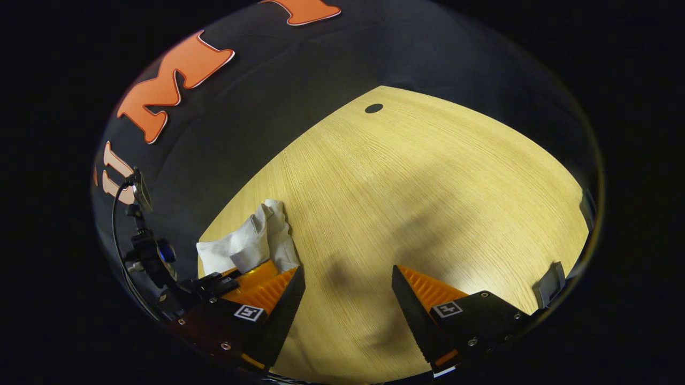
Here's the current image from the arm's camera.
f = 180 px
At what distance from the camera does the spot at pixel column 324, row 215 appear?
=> 31.3 centimeters
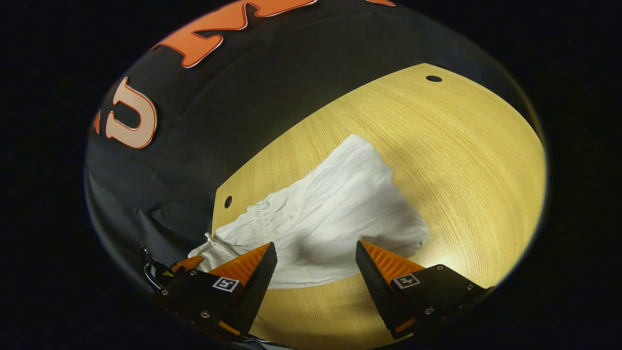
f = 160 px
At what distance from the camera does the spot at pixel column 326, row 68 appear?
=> 35.2 centimeters
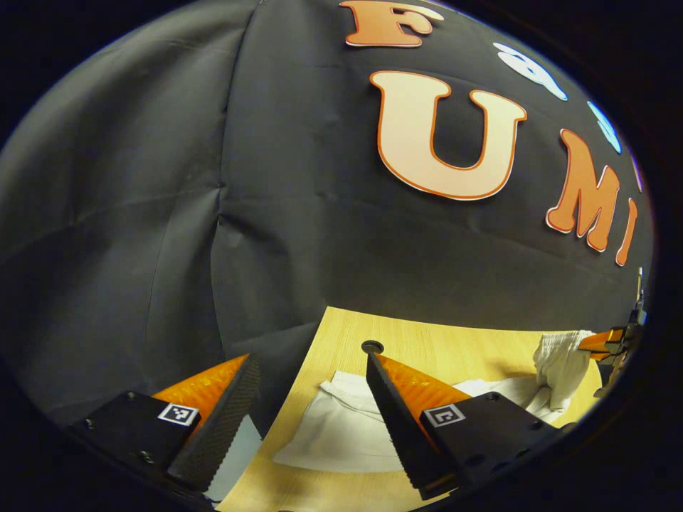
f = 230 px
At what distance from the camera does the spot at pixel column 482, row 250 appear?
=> 39.2 centimeters
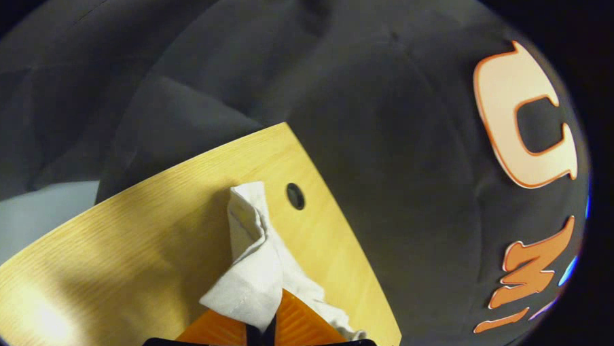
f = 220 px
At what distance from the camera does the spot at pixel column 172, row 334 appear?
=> 10.3 centimeters
